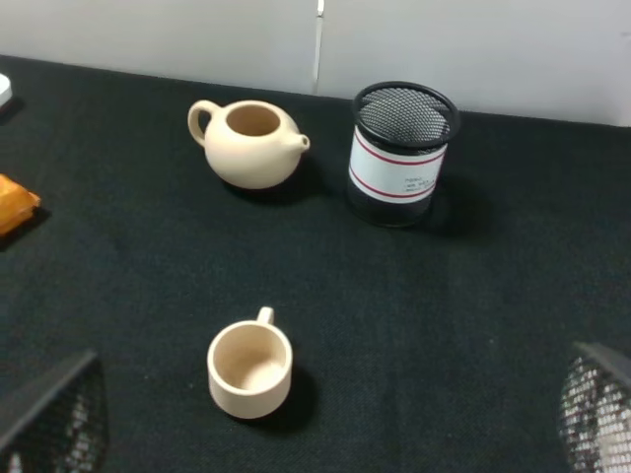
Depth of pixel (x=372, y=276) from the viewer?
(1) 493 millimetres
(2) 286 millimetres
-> 1
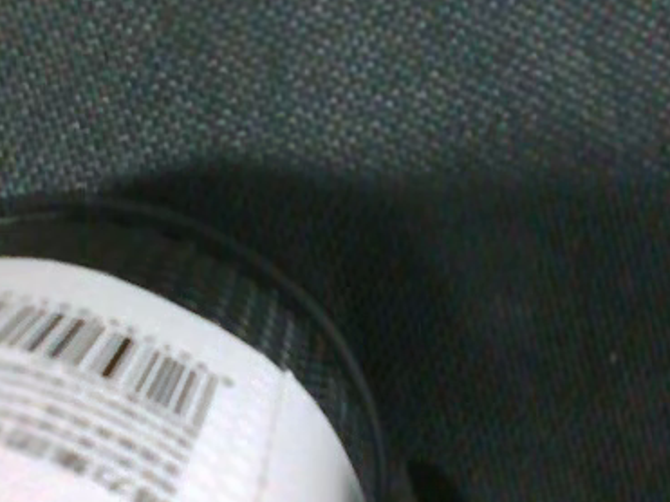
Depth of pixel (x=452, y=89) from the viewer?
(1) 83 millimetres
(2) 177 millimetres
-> 2
